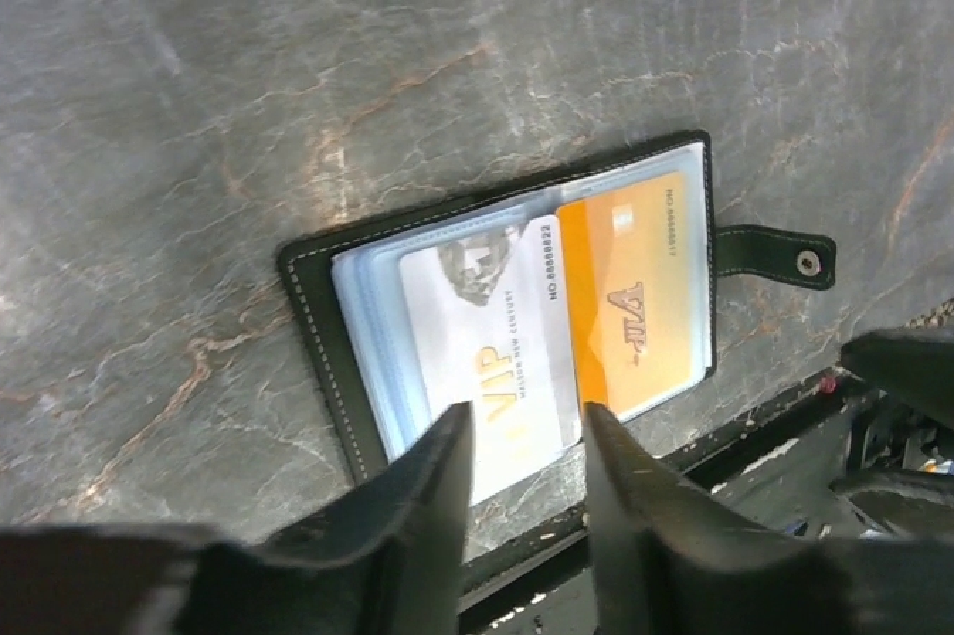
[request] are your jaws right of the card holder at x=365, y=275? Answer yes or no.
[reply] Yes
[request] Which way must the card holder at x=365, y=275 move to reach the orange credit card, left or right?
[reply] Right
